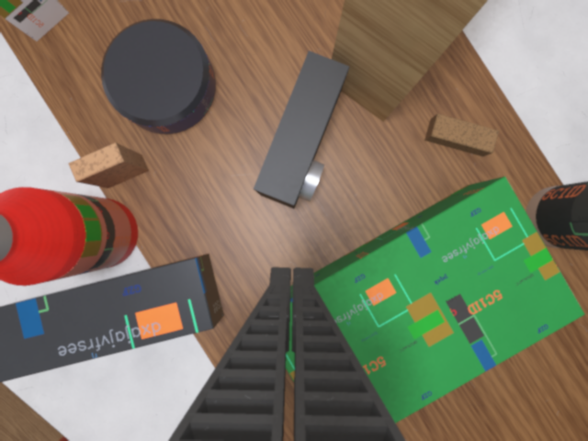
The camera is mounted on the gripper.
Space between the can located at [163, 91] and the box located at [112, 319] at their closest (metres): 0.105
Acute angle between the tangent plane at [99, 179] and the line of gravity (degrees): 0
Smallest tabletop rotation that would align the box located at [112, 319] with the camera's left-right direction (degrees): 14
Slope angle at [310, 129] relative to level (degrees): 0
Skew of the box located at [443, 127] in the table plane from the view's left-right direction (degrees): 16
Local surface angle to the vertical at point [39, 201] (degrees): 31
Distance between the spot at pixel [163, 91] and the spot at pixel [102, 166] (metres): 0.074
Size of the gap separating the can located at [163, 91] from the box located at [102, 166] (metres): 0.021
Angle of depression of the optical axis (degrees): 89
